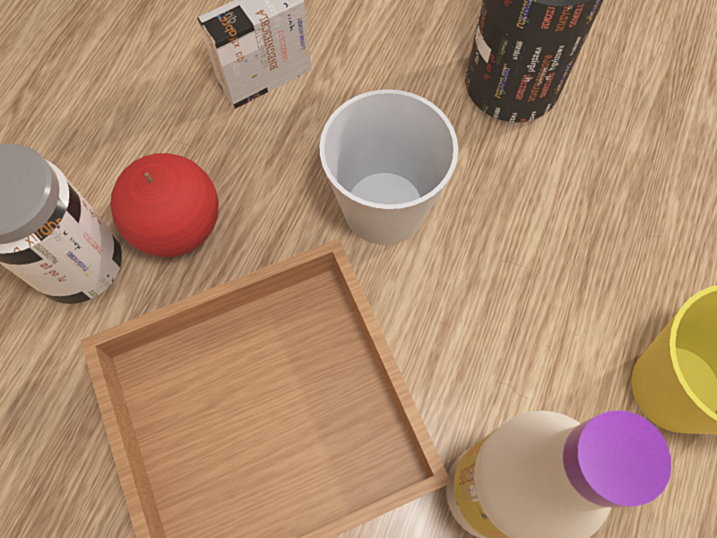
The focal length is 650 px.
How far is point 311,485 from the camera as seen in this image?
424 millimetres

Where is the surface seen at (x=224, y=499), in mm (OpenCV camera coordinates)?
(-87, 150, 421)

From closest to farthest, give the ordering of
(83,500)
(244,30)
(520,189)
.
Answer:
(83,500), (244,30), (520,189)

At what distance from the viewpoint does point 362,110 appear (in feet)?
1.459

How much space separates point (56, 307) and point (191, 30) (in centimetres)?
26.4

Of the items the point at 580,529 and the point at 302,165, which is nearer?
the point at 580,529

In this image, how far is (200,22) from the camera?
1.544ft

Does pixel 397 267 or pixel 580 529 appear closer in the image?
pixel 580 529

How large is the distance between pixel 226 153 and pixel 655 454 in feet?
1.313

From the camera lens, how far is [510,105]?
1.652 feet

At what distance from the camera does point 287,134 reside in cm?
52.7

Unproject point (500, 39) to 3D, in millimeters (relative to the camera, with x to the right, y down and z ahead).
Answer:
(99, -160, 451)

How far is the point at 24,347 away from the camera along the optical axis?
46.2 cm

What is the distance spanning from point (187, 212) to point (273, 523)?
0.694ft

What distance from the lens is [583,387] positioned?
0.450 metres

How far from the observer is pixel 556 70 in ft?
1.533

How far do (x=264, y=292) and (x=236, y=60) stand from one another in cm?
17.7
